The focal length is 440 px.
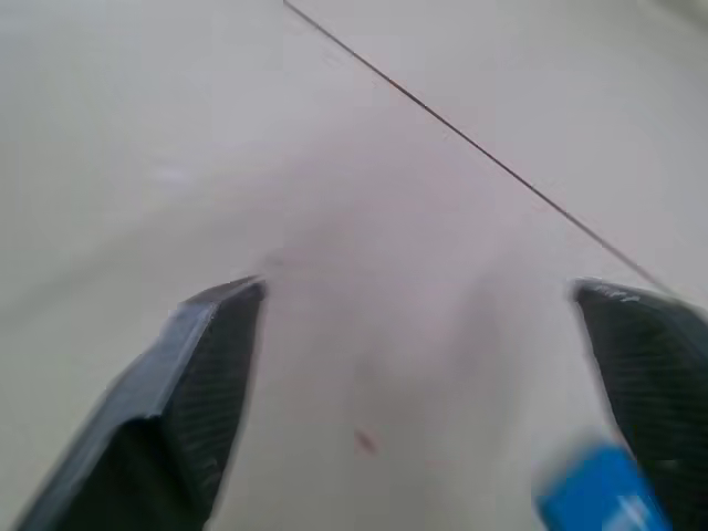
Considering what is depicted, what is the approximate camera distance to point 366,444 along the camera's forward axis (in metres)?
0.112

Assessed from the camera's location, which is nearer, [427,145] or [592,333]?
[592,333]

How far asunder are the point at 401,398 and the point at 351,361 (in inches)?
0.69

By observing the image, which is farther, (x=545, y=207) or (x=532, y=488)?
(x=545, y=207)

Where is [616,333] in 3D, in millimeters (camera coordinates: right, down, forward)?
(50, 13, 80)

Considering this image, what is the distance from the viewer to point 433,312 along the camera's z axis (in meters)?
0.139

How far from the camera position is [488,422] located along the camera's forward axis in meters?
0.124

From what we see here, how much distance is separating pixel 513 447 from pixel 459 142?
119 millimetres

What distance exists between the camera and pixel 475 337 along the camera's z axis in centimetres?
13.7

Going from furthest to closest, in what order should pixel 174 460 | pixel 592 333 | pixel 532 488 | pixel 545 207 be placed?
pixel 545 207, pixel 532 488, pixel 592 333, pixel 174 460

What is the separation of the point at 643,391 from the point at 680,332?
13mm

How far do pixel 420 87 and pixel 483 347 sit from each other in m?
0.119

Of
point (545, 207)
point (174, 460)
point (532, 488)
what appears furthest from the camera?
point (545, 207)

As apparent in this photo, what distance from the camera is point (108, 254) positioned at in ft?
0.418

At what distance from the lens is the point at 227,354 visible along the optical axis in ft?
0.245

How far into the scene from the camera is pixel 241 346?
80mm

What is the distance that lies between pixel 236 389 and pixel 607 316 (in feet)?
0.231

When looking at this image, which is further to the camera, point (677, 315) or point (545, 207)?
point (545, 207)

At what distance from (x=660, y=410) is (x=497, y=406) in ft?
0.199

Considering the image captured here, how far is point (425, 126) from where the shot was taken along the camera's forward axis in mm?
182

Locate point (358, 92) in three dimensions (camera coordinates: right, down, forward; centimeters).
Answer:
(0.4, -7.3, 18.4)

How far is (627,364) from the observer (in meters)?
0.077

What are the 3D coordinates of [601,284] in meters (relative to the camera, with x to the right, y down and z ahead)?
(0.052, 0.004, 0.090)
